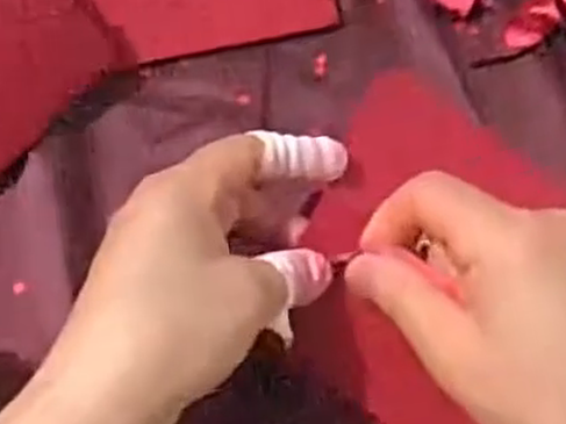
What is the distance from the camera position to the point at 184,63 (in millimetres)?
444

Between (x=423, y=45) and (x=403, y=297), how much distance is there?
183 millimetres

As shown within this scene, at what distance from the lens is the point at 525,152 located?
44.4 centimetres

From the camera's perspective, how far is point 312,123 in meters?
0.44

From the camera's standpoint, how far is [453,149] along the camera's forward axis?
440 mm

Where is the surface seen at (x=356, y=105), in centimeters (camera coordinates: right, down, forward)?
(3.7, -5.4, 44.5)

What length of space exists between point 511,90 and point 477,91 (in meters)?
0.02

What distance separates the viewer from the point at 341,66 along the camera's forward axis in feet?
1.49

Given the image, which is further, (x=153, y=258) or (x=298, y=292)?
(x=298, y=292)

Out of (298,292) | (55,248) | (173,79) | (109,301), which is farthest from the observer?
(173,79)

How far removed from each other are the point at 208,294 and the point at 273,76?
0.615ft

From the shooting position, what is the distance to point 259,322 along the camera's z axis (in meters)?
0.30

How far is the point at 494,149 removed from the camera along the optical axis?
1.456ft

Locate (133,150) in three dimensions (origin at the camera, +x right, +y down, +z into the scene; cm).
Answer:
(-7.1, -2.9, 41.8)

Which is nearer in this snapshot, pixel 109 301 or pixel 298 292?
pixel 109 301

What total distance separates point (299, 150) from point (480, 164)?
131mm

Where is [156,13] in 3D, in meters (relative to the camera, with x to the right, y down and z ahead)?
(-0.065, -0.103, 0.449)

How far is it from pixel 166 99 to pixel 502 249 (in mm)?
200

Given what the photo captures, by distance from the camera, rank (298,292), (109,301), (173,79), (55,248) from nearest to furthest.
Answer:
1. (109,301)
2. (298,292)
3. (55,248)
4. (173,79)

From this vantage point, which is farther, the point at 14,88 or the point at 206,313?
the point at 14,88

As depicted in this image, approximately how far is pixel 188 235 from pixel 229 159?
0.04 m

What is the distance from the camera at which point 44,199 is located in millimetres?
393

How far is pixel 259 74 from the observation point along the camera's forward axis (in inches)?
17.63
